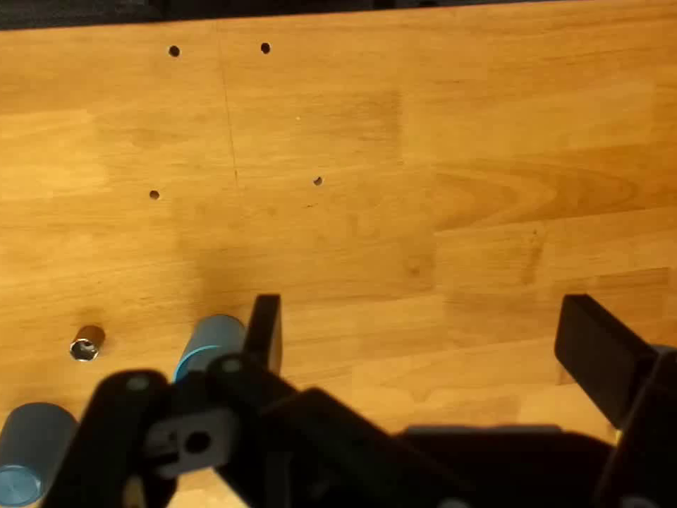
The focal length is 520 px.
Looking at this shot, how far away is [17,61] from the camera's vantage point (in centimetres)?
44.2

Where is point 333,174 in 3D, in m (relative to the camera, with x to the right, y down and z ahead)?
(-0.005, -0.079, 0.518)

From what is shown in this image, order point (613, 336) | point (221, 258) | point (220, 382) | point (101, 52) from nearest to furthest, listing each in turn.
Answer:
1. point (220, 382)
2. point (613, 336)
3. point (101, 52)
4. point (221, 258)

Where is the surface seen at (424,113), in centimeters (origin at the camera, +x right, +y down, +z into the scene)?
(8.4, -13.7, 50.8)

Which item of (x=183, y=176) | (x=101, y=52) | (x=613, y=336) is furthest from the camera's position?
(x=183, y=176)

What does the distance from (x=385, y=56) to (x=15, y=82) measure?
0.328 meters

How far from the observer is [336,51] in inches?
18.73

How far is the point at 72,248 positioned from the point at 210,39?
242 mm

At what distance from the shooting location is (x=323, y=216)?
533 mm

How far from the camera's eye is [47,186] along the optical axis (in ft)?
1.585

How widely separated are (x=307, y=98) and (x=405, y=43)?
0.340 feet

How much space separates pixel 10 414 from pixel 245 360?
577 millimetres

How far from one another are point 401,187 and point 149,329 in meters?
0.307

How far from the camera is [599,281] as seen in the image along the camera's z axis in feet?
1.998

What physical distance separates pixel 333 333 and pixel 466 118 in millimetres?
269

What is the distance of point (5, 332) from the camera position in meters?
0.530

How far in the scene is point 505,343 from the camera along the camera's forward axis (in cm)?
62.4

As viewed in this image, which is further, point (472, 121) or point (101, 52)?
point (472, 121)

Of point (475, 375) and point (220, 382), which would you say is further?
point (475, 375)

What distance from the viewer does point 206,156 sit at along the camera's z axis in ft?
1.621

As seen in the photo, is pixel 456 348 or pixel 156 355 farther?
pixel 456 348

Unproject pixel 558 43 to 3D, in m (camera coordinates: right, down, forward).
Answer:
(0.210, -0.202, 0.501)

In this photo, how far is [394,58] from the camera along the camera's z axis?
485 millimetres
